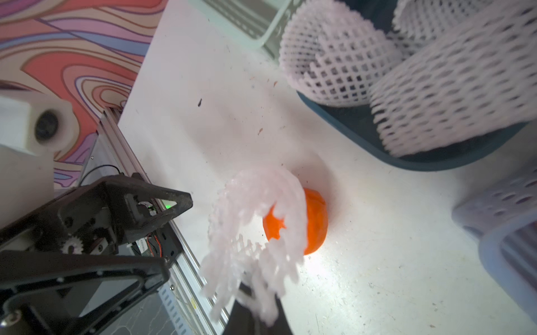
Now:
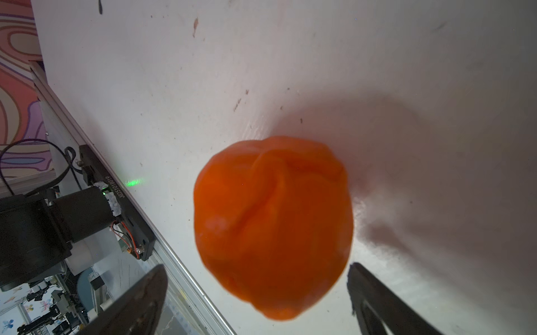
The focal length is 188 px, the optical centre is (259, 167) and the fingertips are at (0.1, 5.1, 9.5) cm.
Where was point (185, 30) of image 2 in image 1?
[253, 131]
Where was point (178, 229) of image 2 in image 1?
[205, 240]
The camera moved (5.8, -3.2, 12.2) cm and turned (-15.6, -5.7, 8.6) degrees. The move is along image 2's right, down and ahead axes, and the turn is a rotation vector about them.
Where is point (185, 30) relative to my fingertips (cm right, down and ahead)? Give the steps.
Match in image 1: (253, 131)
Lens distortion: small
Corrected for the turn = (253, 131) rotated by (15.6, 5.7, -8.6) degrees = (262, 74)
Parallax in x = 262 - 185 = 77 px
Pixels from centre = 262 - 259 = 3 px
Depth = (focal length * move right - pixels from centre * move ahead) / parallax = (188 * 5.8 - 3 * 12.2) / 77 = (1090.4 - 36.6) / 77 = 1053.8 / 77 = 13.7 cm
Right of the camera ≈ -5.4 cm
Down from the camera ≈ -9.4 cm
From the fingertips = (right, down, depth) - fingertips = (-5.4, -9.4, 13.7) - (0.1, 5.1, 9.5) = (-5.5, -14.5, 4.2) cm
Between the fingers? no
